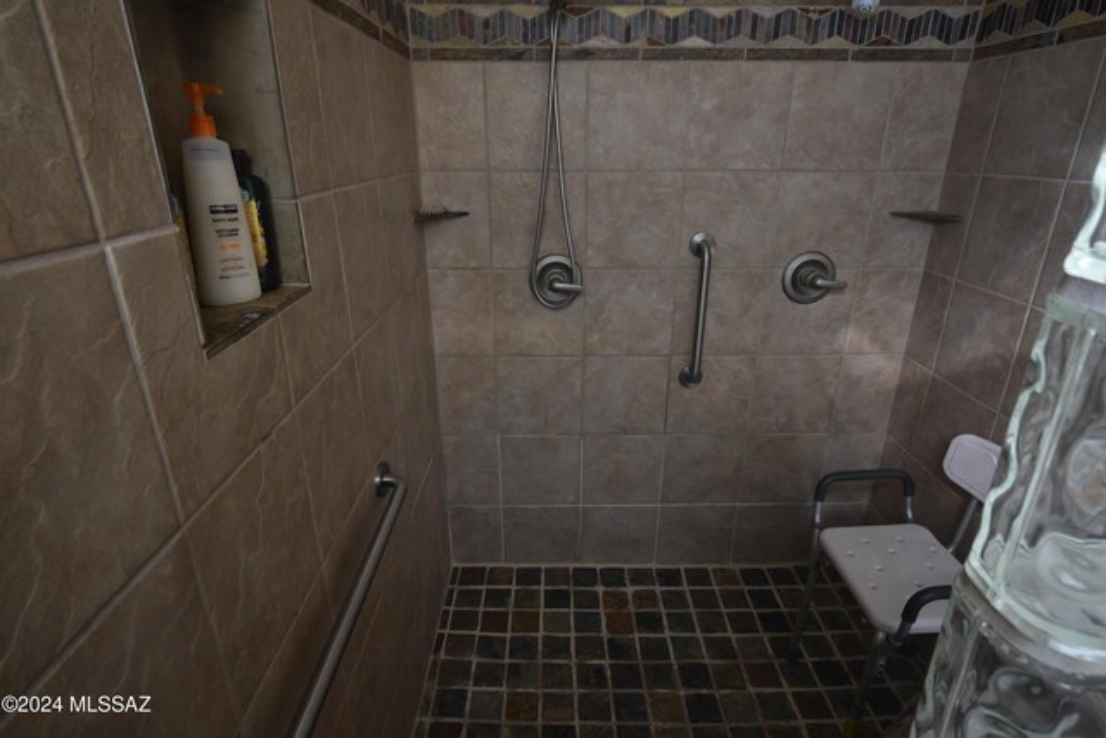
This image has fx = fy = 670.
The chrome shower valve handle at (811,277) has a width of 0.15 m.
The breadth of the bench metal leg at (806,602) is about 0.03 m.
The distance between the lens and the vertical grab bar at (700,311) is 1.88 m.
